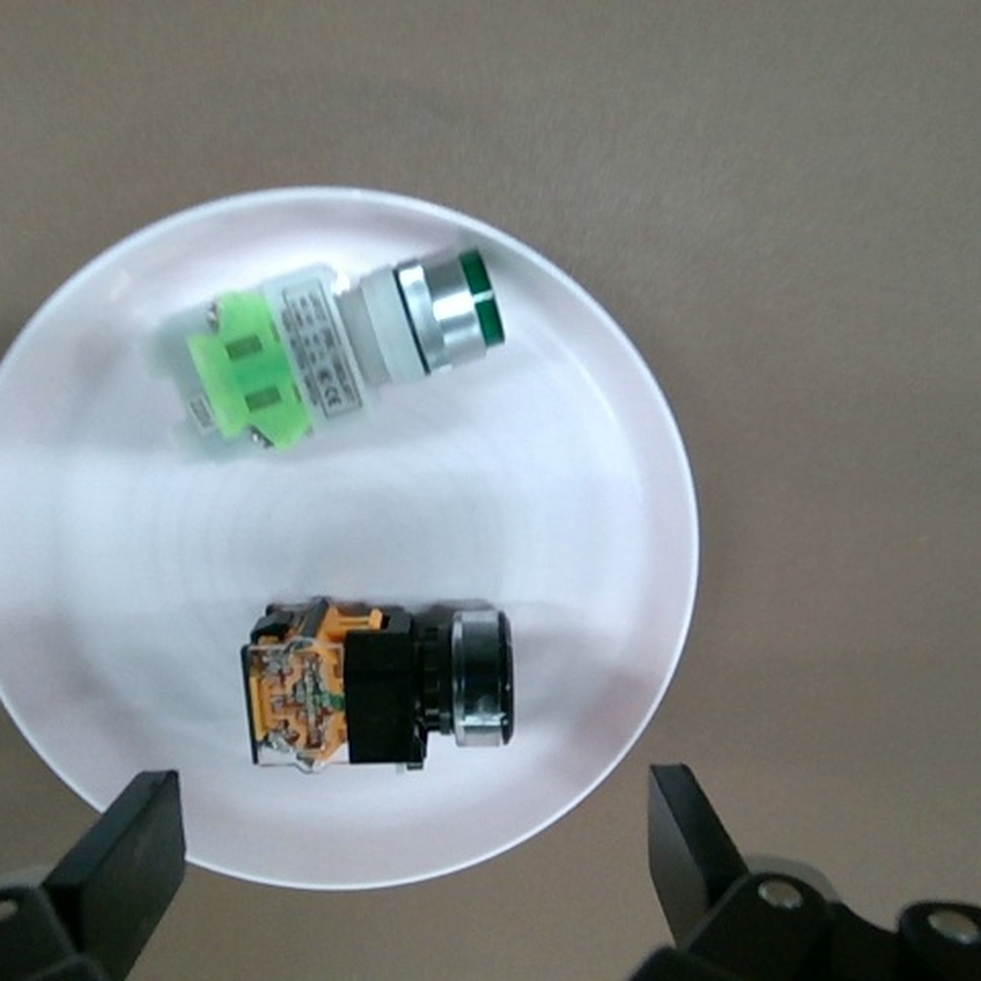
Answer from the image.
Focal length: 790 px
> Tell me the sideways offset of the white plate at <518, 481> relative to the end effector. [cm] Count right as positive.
2.5
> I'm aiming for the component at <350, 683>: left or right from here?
left
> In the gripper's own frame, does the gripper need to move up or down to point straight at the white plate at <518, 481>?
up
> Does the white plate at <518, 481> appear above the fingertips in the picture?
yes
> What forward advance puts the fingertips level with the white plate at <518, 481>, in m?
0.057
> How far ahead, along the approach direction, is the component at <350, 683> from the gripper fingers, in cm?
3.2
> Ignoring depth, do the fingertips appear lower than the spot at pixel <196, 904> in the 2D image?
no
